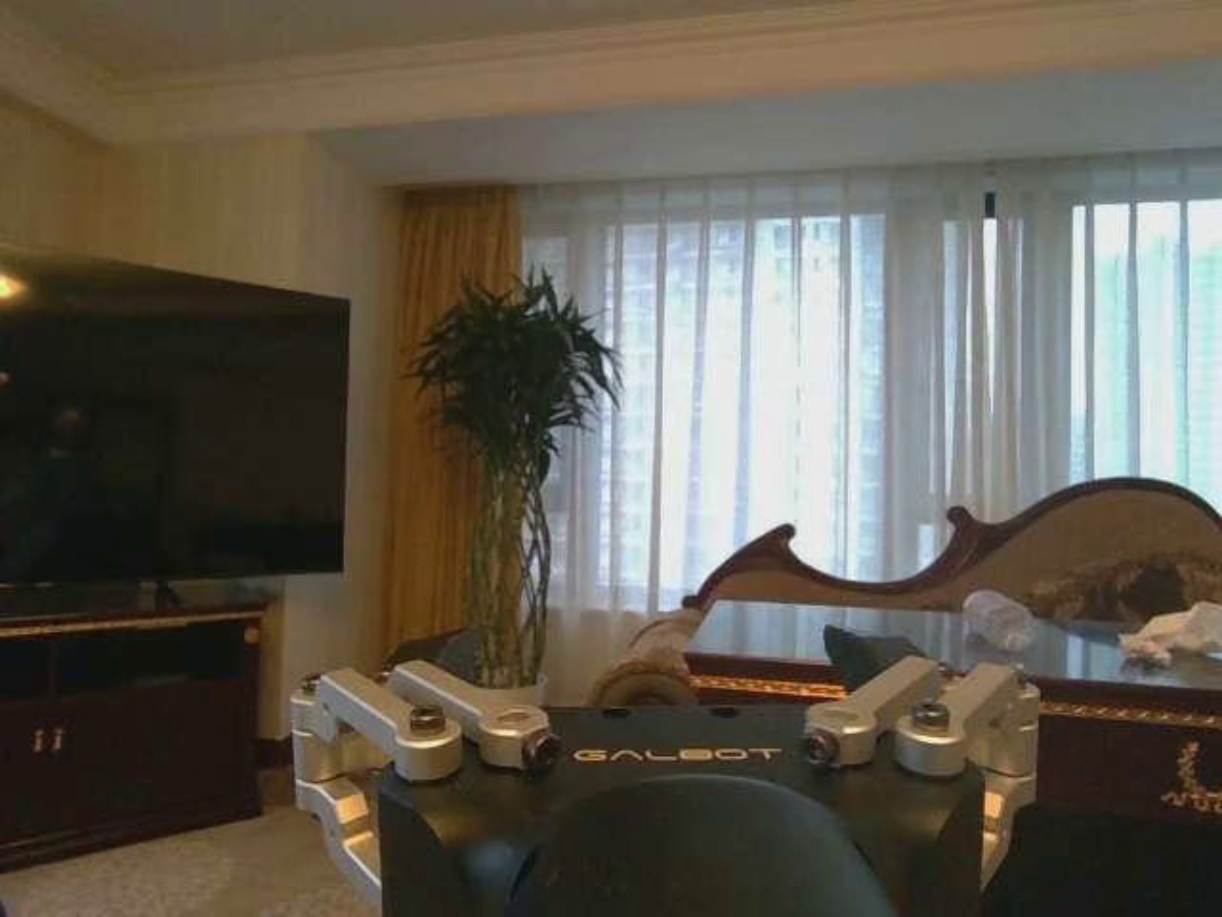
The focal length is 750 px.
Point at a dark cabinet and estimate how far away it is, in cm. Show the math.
Location: (115, 734)
Opposite edges: (130, 627), (130, 841)
Size in the image = 841 - 627 = 214 px
Real size ~ 58.6 cm
Depth = focal length * real size / size in the image = 750 * 58.6 / 214 = 205.4 cm
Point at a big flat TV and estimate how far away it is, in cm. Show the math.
Location: (163, 430)
Opposite edges: (174, 274), (174, 579)
Size in the image = 579 - 274 = 305 px
Real size ~ 89.9 cm
Depth = focal length * real size / size in the image = 750 * 89.9 / 305 = 221.1 cm
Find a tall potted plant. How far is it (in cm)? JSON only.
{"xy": [506, 461], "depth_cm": 255.9}
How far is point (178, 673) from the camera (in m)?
2.12
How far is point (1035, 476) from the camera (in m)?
2.95
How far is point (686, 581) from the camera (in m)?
3.17
